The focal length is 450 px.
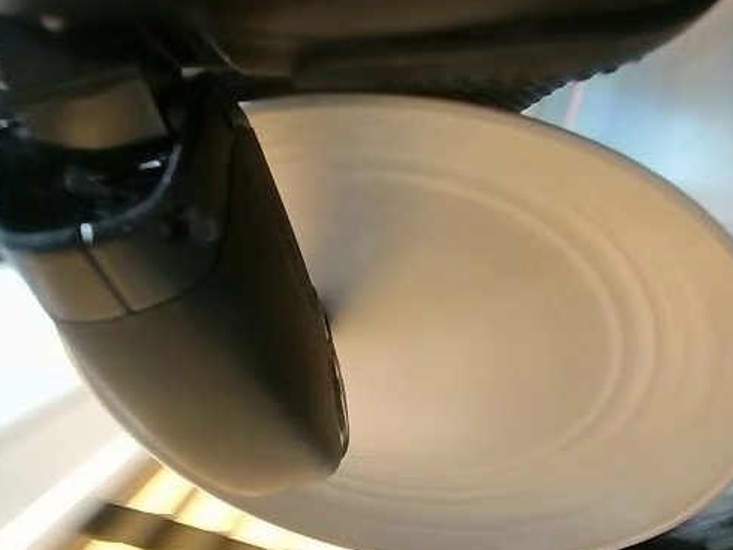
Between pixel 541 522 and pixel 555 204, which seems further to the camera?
pixel 541 522

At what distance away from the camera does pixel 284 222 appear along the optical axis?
7.1 centimetres

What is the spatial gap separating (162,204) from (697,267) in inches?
5.50

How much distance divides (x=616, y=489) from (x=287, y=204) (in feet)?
0.489

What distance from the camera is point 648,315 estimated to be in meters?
0.137

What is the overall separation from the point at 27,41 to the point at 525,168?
98mm

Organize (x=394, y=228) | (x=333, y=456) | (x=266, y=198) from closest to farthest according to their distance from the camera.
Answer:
1. (x=266, y=198)
2. (x=333, y=456)
3. (x=394, y=228)

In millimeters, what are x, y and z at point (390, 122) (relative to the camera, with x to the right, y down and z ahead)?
(5, -35, 107)

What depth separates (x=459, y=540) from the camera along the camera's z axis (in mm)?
191

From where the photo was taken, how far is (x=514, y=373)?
0.517ft

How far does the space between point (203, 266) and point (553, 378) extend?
13.4 centimetres

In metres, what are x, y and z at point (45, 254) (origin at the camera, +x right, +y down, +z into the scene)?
(-0.040, -0.003, 0.055)

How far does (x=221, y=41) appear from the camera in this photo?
6.1cm

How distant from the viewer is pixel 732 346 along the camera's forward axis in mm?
134

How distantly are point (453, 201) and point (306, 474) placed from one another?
0.079 meters

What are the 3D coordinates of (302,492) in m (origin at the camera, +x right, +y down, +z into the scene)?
(-0.028, 0.095, 0.189)

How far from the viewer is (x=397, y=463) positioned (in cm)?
18.8

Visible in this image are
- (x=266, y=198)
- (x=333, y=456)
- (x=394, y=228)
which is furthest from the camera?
(x=394, y=228)

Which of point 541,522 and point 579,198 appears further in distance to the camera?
point 541,522

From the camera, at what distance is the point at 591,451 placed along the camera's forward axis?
160 mm

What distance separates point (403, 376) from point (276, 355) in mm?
105

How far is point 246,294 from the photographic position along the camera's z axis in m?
0.061

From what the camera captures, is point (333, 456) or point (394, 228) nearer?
point (333, 456)
